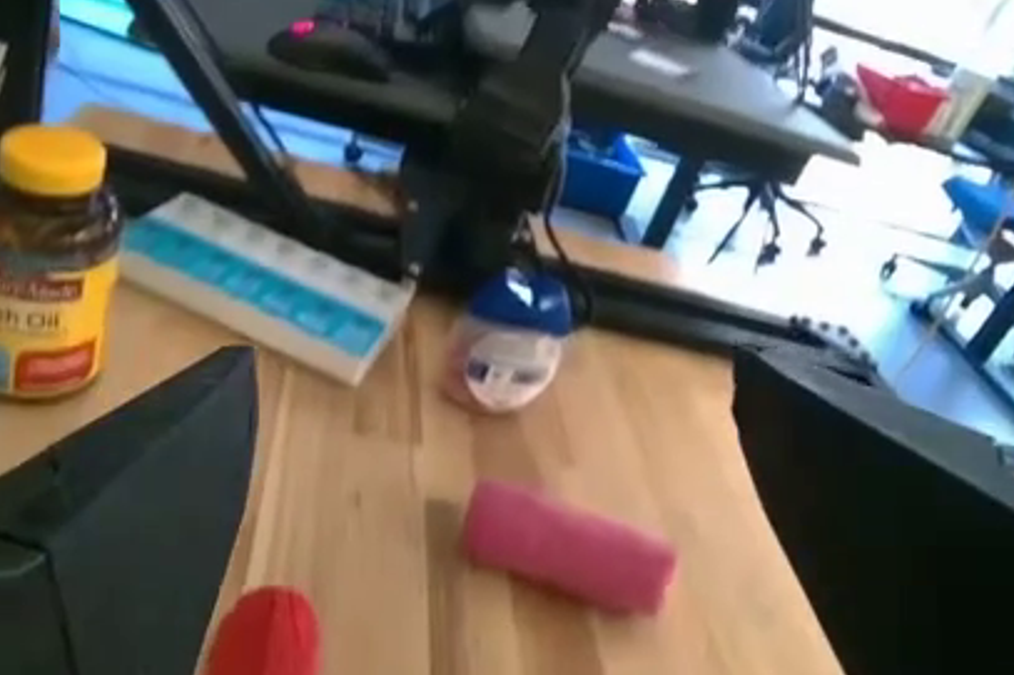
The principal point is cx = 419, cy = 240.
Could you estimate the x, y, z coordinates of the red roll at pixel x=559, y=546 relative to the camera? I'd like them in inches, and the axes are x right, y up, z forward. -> (2.5, -6.2, 16.1)
